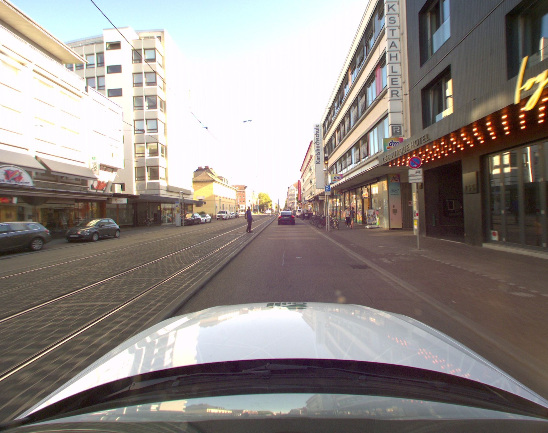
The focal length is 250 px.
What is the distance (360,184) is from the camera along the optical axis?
64.8 feet

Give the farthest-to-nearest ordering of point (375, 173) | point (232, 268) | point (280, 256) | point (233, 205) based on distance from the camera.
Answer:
point (233, 205) > point (375, 173) > point (280, 256) > point (232, 268)

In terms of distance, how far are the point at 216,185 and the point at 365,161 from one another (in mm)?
47926

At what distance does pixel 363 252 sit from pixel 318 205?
3744 cm

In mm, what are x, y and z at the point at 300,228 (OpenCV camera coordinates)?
(2249, 1008, 21200)

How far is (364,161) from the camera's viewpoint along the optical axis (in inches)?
741

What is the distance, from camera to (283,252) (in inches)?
363

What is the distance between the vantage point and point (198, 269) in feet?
21.4

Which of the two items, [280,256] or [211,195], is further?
[211,195]

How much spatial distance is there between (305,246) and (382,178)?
27.9 ft

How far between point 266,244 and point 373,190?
11.6 meters

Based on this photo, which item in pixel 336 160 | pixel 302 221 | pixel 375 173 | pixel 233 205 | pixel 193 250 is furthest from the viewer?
pixel 233 205

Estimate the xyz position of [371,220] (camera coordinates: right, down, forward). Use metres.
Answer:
(6.73, 0.25, 16.86)

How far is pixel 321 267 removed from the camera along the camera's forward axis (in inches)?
265

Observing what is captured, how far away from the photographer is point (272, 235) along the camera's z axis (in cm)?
1537

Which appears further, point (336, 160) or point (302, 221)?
point (302, 221)

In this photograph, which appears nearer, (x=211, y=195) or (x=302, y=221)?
(x=302, y=221)

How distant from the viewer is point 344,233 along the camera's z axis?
14.9 m

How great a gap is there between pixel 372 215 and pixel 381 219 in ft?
2.10

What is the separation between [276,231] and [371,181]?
772 cm

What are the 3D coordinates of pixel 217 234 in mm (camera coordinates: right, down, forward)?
(-3889, 1187, 17196)

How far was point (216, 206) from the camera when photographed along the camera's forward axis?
6055 cm

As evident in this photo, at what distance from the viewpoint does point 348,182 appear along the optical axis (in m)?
19.3
